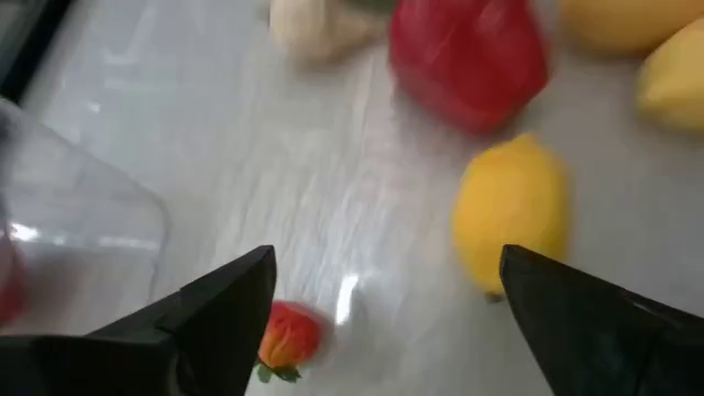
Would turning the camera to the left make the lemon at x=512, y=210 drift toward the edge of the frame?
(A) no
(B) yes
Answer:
(B) yes
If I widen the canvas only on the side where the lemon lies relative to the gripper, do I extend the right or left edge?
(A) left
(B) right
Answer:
(B) right
